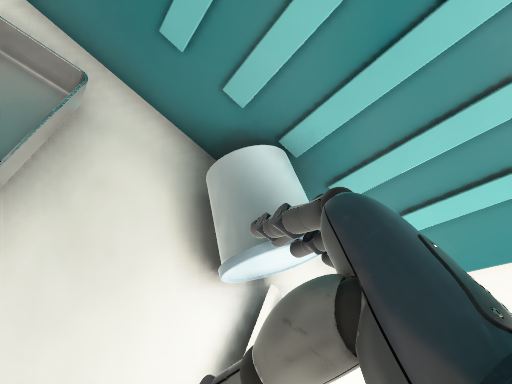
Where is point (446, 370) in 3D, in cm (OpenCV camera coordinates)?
(3.9, 3.6, 6.3)

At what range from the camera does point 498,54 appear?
0.22 m

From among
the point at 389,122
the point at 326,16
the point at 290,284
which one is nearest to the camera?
the point at 326,16

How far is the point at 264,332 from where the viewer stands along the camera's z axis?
0.350 ft

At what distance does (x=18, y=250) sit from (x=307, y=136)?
0.868 feet

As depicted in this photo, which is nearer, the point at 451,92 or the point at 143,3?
the point at 451,92

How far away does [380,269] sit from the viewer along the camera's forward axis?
0.292 feet

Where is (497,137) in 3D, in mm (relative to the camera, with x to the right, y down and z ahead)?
(202, -46, 260)

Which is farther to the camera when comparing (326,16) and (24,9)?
(24,9)

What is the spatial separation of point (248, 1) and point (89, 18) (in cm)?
17.5

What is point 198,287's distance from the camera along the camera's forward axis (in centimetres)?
30.6

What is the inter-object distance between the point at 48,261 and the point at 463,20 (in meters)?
0.35

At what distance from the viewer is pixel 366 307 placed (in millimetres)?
85

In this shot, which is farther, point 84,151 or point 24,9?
point 24,9

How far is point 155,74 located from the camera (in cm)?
33.3

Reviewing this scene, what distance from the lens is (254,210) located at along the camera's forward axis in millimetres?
274

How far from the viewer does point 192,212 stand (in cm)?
33.8

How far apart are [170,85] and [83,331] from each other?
0.25 metres

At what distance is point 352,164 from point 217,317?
0.680ft

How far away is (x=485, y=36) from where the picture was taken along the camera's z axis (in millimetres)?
218

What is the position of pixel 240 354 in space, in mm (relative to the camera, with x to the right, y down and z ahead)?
(-15, 158, 302)

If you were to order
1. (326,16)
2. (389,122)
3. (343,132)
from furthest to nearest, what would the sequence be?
(343,132)
(389,122)
(326,16)
